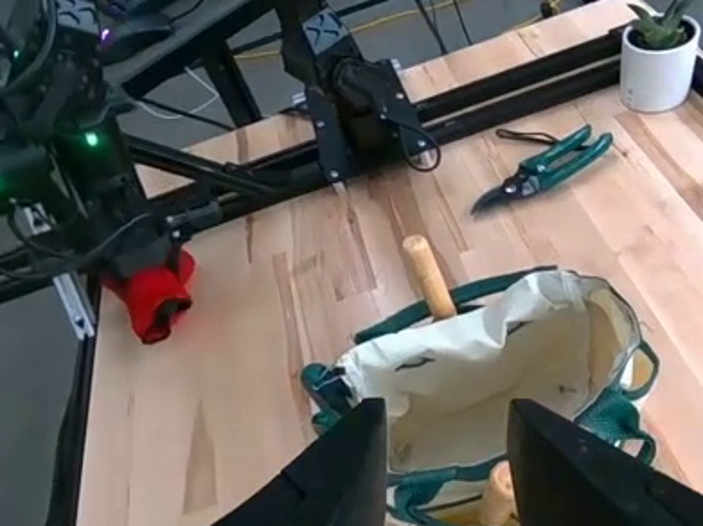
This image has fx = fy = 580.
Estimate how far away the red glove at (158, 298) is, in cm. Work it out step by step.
Physical size ≈ 6.8 cm
Edge pixels: (148, 269), (170, 332)
Apparent size = sqrt((170 - 148)^2 + (332 - 269)^2) = 67 px
Distance from the camera = focal length * physical size / apparent size = 580 * 6.8 / 67 = 58.9 cm
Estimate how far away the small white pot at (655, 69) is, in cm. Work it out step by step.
Physical size ≈ 7.4 cm
Edge pixels: (621, 64), (694, 64)
Apparent size = 694 - 621 = 73 px
Distance from the camera = focal length * physical size / apparent size = 580 * 7.4 / 73 = 58.8 cm
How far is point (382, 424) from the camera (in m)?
0.095
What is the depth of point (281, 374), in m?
0.558
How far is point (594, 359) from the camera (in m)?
0.392
